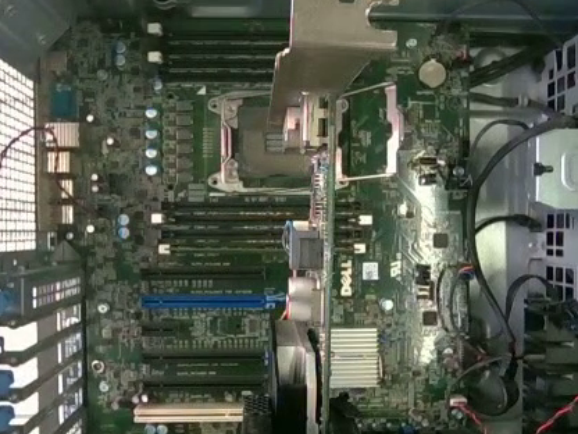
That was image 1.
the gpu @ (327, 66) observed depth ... 5.0 inches.
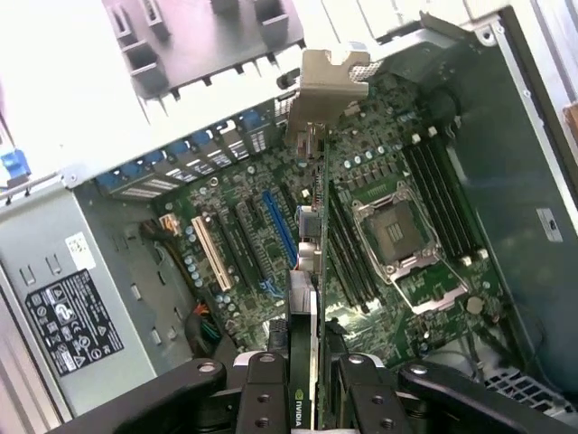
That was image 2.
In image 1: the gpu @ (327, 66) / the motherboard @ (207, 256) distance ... 11.3 inches.
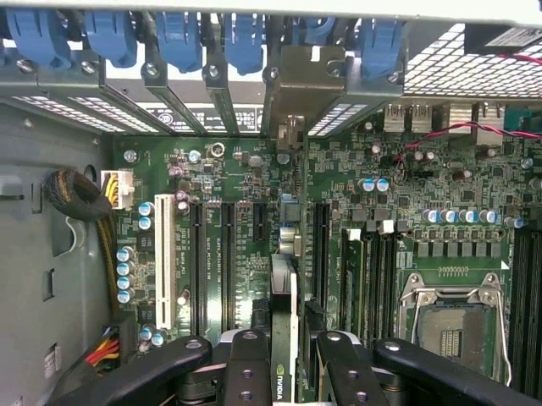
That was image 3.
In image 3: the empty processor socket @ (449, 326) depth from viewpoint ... 9.2 inches.
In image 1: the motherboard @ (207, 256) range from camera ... 15.8 inches.
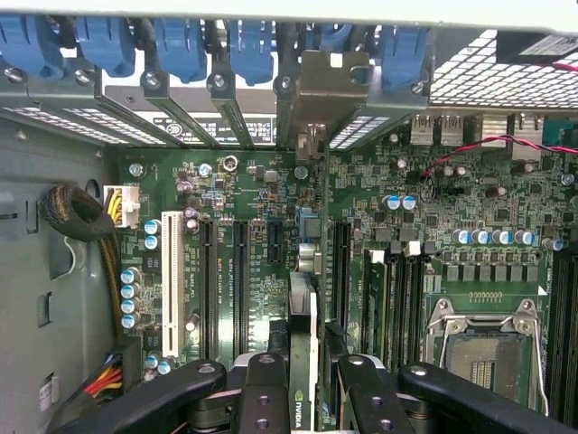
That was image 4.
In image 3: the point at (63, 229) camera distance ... 6.8 inches.
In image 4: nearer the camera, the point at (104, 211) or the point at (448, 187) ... The point at (104, 211).
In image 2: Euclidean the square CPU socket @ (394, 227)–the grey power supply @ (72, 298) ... 12.5 inches.
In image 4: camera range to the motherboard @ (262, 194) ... 8.6 inches.
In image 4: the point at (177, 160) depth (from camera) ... 8.5 inches.
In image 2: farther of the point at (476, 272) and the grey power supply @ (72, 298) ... The point at (476, 272).
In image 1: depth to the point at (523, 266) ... 16.9 inches.
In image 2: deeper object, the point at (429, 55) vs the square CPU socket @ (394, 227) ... The square CPU socket @ (394, 227).
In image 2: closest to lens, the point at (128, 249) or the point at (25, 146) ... The point at (128, 249).
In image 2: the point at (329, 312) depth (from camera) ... 15.9 inches.
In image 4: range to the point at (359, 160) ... 8.7 inches.
